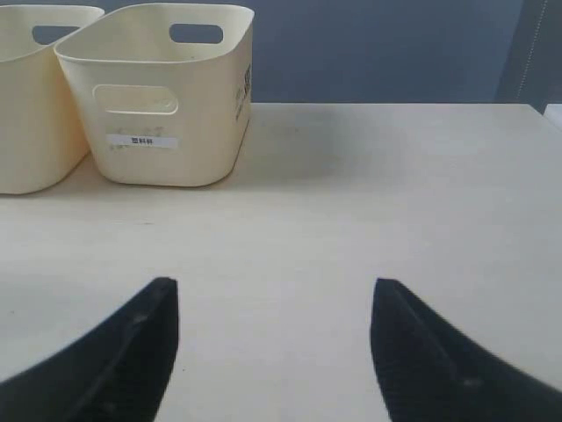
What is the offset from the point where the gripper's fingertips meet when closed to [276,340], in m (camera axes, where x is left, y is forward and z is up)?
(0.002, 0.193, -0.075)

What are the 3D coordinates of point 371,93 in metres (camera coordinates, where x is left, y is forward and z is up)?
(-0.200, 0.942, 0.215)

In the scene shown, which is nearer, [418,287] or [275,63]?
[418,287]

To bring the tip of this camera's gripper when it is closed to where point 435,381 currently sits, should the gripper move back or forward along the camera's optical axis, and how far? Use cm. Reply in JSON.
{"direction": "back", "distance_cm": 4.0}

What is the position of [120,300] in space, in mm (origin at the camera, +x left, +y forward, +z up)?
(126, 345, -85)

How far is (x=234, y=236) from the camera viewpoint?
0.409m

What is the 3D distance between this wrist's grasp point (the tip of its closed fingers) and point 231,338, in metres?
0.211

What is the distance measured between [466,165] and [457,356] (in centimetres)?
47.8

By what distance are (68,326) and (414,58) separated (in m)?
0.814

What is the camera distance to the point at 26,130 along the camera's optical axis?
0.423 meters

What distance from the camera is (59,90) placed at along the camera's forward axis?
44.2 centimetres

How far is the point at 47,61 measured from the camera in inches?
16.49

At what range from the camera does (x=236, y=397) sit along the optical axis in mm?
279

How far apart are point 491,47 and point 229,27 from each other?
586mm

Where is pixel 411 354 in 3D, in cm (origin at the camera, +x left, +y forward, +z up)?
(-2.8, 9.2, -3.4)

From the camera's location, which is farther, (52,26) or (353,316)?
(52,26)

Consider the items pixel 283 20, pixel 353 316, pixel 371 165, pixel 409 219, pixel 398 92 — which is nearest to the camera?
pixel 353 316

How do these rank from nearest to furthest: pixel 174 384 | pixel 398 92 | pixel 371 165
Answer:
pixel 174 384
pixel 371 165
pixel 398 92

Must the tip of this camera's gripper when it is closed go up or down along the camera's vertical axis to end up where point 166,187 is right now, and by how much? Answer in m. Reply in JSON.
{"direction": "up", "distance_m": 0.037}

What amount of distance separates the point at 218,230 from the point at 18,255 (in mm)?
177

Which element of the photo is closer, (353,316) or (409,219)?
(353,316)

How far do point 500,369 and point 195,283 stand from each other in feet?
1.007

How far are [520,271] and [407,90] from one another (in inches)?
25.12

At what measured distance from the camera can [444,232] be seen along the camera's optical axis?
41.5 centimetres

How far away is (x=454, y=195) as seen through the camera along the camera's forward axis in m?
0.464

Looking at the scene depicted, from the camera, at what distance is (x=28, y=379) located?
0.070 meters

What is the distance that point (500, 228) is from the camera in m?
0.420
